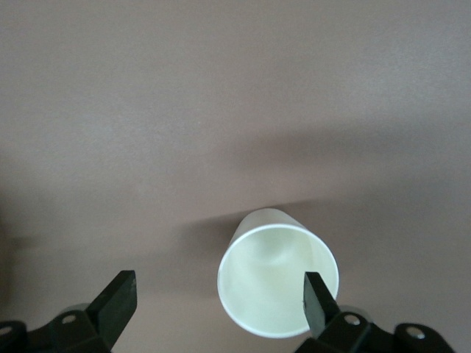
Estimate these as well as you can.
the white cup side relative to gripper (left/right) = Right.
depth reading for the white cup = 25.9 cm.
